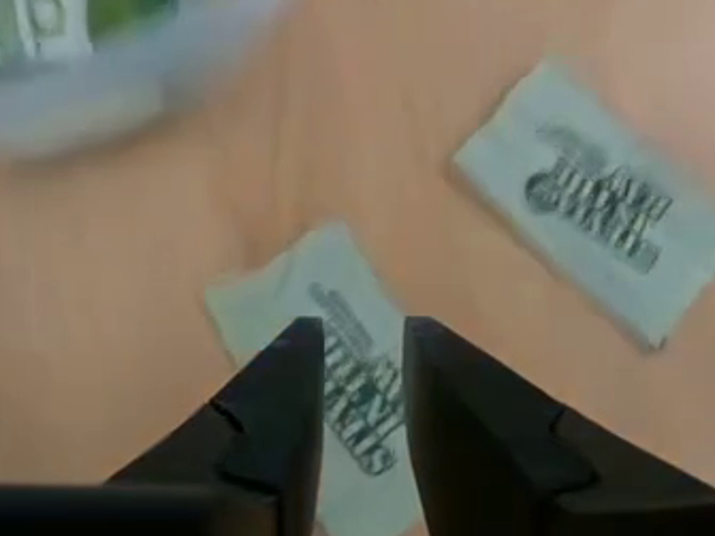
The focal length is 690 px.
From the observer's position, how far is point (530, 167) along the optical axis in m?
0.15

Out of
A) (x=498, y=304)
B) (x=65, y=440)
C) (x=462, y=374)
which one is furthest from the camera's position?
(x=498, y=304)

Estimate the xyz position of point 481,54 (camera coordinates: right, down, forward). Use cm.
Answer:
(2.7, -4.8, 15.6)

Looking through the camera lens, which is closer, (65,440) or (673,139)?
(65,440)

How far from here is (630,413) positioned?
15.6 cm

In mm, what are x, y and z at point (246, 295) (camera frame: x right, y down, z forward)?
(-23, 6, 140)

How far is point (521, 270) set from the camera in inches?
6.05

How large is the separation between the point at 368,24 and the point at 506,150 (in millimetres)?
41

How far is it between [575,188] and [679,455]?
61 mm

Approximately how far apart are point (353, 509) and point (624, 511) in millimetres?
98

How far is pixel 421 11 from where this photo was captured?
154 mm

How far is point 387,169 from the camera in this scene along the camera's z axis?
149mm

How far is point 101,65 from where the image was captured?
0.13 m

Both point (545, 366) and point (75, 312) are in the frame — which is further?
point (545, 366)

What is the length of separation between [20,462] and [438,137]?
0.11 meters

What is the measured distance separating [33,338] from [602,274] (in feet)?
0.39

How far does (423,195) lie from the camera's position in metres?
0.15

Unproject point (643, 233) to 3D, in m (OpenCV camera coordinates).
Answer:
(0.062, -0.008, 0.158)

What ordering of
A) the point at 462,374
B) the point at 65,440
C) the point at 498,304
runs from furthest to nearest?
the point at 498,304 → the point at 65,440 → the point at 462,374

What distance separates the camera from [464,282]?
0.494 feet

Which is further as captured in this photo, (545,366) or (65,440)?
(545,366)

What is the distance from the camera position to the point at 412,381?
0.323 ft

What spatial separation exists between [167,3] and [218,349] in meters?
0.07
